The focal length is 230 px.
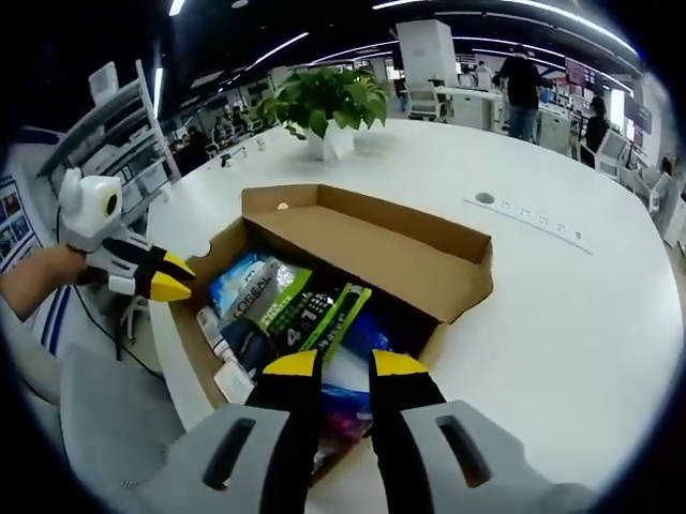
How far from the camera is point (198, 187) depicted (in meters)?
0.835

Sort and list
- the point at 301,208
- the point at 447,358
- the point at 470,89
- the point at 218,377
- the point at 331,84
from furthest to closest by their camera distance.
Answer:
the point at 470,89, the point at 331,84, the point at 301,208, the point at 447,358, the point at 218,377

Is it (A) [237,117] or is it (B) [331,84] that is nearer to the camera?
(B) [331,84]

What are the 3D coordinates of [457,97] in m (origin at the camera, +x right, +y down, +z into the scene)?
(1.452, -1.994, 2.117)

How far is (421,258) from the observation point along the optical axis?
240 millimetres

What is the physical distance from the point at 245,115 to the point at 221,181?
17.837 ft

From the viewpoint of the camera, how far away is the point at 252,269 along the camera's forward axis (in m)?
0.287

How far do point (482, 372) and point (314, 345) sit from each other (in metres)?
0.166

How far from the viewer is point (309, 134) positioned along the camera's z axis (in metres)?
0.601

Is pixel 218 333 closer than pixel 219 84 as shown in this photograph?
Yes

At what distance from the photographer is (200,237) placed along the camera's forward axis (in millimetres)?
480

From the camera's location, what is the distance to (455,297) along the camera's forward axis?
0.166 m

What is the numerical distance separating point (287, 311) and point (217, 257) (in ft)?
0.533

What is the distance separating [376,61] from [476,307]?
645.7 cm

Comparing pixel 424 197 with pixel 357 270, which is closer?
pixel 357 270

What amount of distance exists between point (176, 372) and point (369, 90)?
2.368 feet

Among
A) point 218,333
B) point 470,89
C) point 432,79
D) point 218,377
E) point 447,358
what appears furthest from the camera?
point 432,79

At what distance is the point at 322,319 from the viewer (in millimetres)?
174

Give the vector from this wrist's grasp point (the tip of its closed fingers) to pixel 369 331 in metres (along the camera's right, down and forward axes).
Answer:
(0.009, 0.007, 0.044)

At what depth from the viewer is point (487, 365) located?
17.1cm

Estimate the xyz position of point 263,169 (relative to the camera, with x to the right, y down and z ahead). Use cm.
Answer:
(-28.8, -29.8, 73.2)

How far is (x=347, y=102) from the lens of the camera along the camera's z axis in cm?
49.4

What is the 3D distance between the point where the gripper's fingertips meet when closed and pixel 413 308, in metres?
0.047

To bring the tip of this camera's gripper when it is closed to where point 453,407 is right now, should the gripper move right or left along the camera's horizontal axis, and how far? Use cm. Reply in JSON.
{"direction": "right", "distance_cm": 2.2}

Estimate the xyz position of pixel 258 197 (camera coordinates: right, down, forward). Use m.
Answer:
(-0.128, -0.084, 0.317)

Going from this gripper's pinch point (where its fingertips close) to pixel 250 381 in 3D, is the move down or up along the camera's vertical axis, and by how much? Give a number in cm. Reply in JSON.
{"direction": "down", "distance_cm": 5.1}

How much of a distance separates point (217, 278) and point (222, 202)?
16.08 inches
